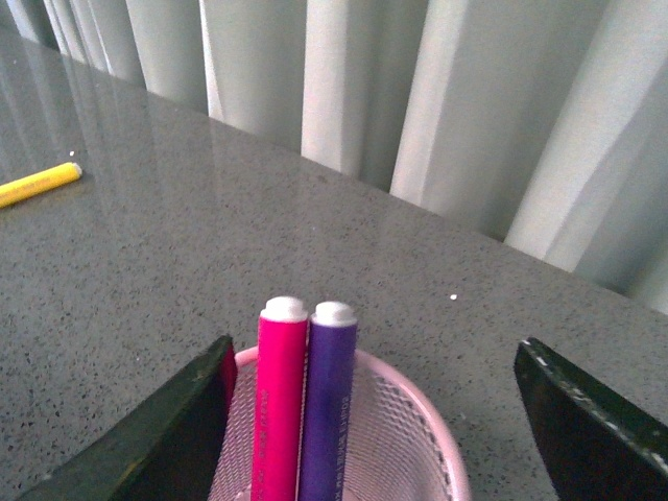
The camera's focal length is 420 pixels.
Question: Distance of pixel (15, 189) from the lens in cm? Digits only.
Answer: 35.4

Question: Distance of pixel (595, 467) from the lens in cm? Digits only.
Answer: 7.3

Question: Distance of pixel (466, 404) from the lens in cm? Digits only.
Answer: 24.1

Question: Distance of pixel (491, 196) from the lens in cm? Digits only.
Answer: 40.9

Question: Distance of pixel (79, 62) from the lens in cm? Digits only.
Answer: 66.4

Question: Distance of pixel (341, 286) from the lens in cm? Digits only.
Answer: 31.5

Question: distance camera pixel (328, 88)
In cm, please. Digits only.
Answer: 41.3

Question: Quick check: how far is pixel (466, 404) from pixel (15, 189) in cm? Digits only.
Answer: 39.6

